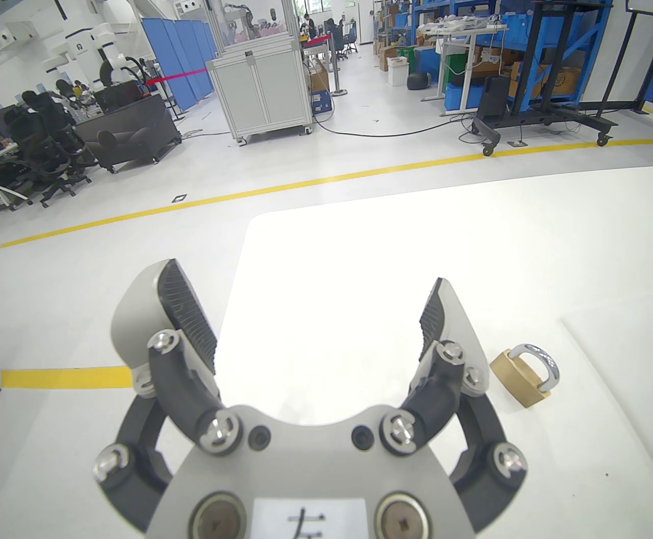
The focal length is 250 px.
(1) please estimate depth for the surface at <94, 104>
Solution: 2883 mm
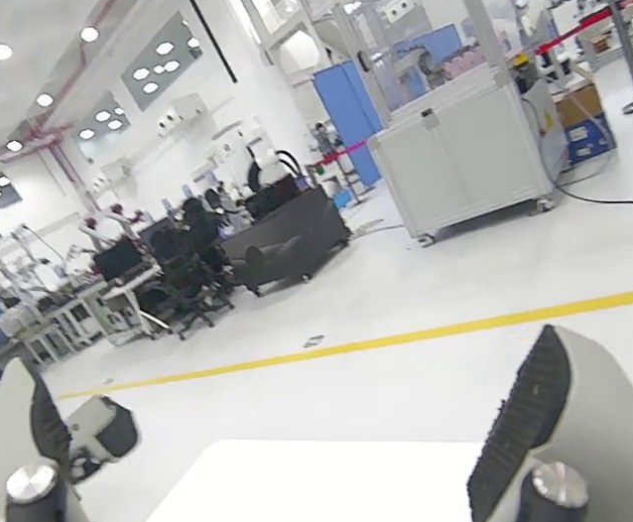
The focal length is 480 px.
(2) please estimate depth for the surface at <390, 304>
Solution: 2985 mm
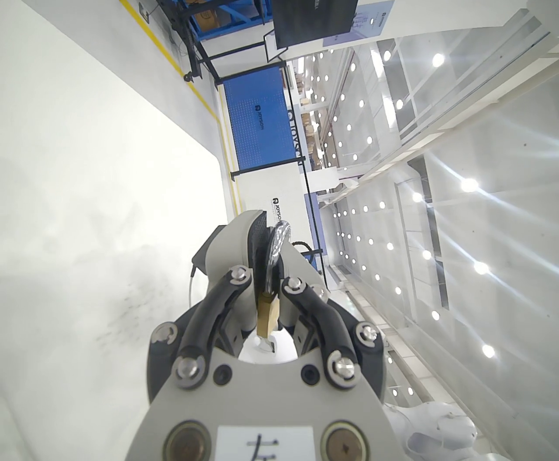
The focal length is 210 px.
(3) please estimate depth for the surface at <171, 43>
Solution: 1919 mm
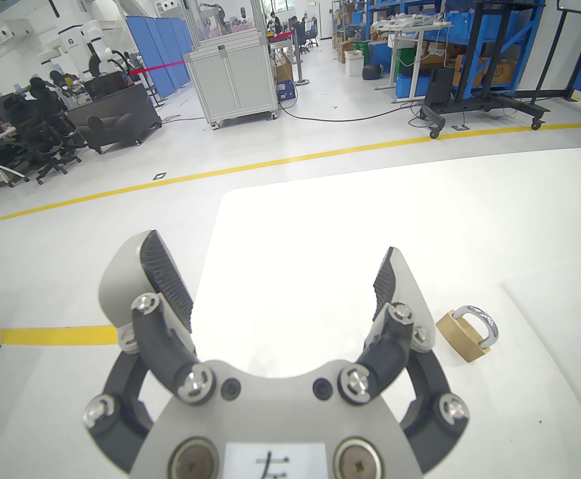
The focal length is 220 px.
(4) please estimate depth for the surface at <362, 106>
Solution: 2665 mm
